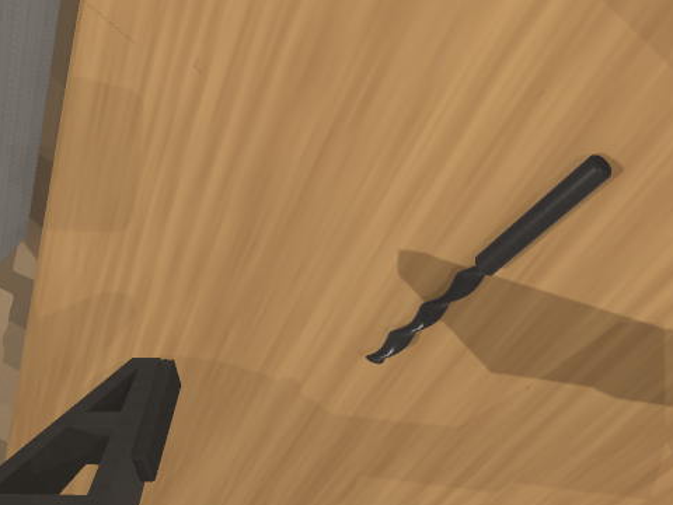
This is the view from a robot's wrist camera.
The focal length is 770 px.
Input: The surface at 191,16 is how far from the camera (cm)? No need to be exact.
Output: 14 centimeters
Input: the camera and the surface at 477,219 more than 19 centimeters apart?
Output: No
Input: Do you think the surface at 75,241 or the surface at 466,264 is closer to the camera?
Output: The surface at 466,264
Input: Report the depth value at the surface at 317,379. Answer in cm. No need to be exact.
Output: 19 centimeters
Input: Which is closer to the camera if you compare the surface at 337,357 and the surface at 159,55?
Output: The surface at 159,55
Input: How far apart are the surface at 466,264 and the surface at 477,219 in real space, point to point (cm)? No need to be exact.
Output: 1 centimeter
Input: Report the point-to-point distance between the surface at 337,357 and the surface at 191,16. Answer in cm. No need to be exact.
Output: 8 centimeters
